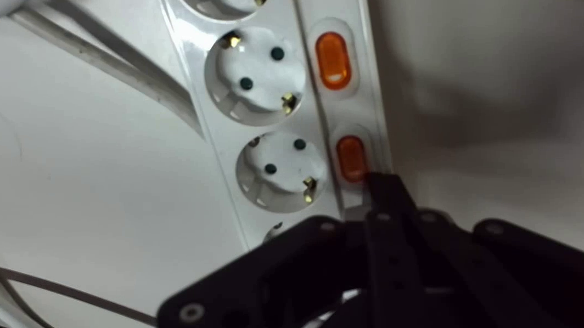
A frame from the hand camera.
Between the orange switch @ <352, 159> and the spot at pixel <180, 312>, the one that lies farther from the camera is the orange switch @ <352, 159>.
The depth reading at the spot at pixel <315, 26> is 14.9 centimetres.
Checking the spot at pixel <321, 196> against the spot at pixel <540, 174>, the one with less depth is the spot at pixel <321, 196>.
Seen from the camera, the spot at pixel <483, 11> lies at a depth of 17.3 centimetres.
